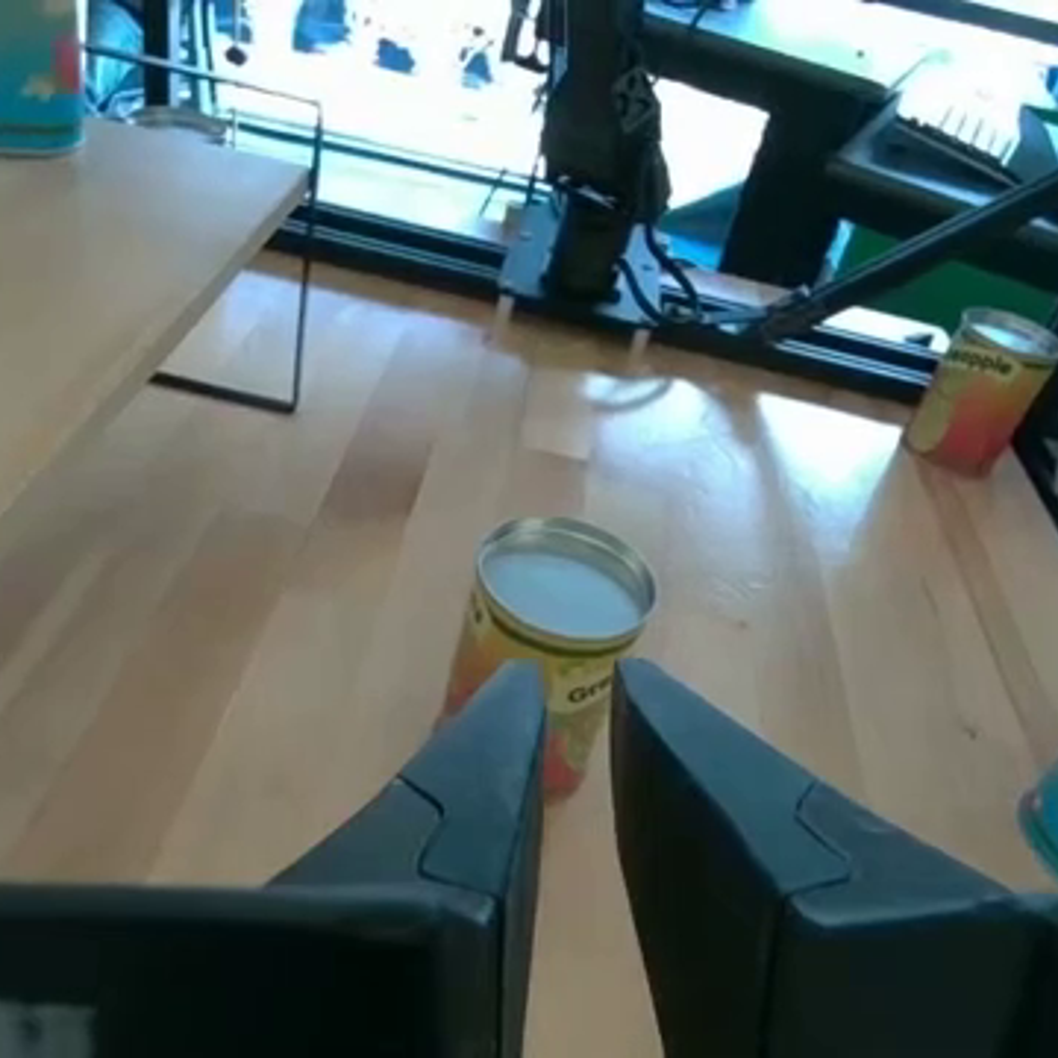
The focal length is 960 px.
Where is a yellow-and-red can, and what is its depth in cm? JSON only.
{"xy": [1006, 354], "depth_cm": 61.8}
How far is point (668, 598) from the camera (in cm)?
51.0
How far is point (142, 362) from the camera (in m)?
0.322
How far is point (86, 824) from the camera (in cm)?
34.8
